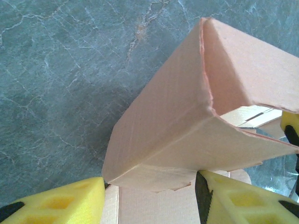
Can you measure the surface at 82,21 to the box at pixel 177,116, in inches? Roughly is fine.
4 inches

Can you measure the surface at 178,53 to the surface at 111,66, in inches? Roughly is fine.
3 inches

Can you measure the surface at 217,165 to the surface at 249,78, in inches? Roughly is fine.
2 inches

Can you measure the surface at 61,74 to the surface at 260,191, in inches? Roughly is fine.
5 inches

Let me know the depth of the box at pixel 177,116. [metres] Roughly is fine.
0.06 metres

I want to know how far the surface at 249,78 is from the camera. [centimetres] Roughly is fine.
6 centimetres

